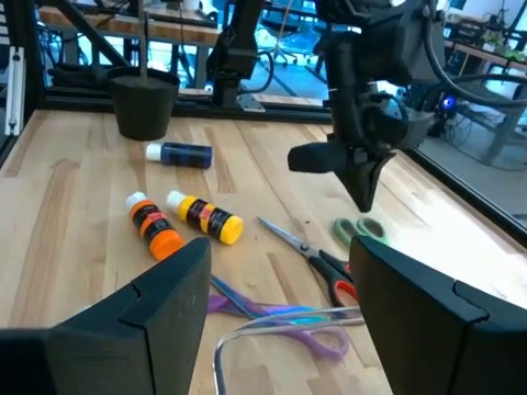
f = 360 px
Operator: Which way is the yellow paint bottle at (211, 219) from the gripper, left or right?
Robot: Left
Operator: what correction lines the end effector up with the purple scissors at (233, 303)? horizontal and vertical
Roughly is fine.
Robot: 3 cm to the left / 17 cm down
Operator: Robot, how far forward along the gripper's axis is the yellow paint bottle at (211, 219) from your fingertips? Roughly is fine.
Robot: 29 cm
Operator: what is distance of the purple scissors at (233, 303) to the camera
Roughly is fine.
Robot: 35 cm
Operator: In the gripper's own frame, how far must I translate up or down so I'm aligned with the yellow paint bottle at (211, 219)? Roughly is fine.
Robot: 12 cm down
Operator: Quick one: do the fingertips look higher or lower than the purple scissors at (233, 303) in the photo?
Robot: Higher
